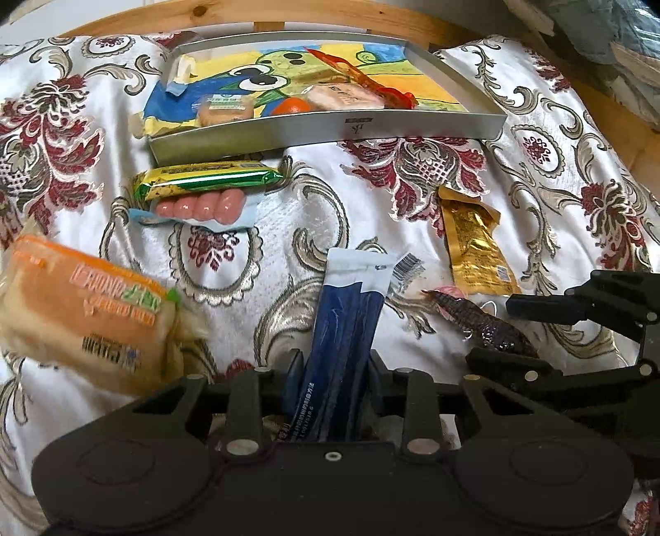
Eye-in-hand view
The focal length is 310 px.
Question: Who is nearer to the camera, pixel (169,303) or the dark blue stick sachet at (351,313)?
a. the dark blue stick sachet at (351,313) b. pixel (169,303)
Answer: b.

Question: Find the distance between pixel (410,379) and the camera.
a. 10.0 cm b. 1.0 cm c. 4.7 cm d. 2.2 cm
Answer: a.

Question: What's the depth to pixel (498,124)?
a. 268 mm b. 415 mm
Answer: a.

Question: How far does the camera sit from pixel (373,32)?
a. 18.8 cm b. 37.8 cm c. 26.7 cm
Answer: b.

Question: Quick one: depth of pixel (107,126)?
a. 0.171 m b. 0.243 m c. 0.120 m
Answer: a.

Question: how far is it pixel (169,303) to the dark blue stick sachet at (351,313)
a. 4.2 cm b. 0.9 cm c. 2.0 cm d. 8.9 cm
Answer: d.

